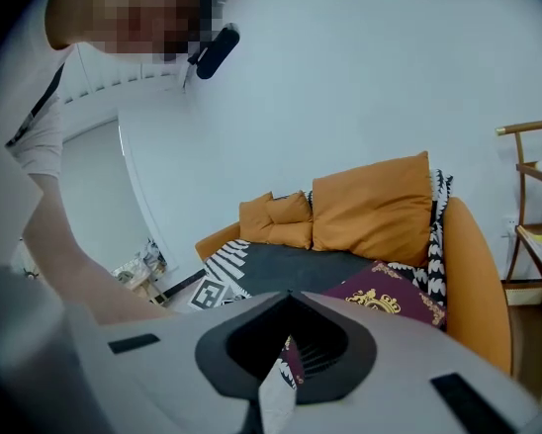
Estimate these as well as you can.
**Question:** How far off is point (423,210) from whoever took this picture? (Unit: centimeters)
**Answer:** Depth: 32.7 centimeters.

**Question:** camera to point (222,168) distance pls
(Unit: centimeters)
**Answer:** Close to 178.2 centimeters.

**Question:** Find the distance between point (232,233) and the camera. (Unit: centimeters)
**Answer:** Depth: 155.2 centimeters.

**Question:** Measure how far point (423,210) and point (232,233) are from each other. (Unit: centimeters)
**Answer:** Close to 152.0 centimeters.

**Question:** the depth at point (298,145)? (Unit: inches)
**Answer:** Around 34.3 inches.

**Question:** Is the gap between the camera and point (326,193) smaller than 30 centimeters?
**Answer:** No.

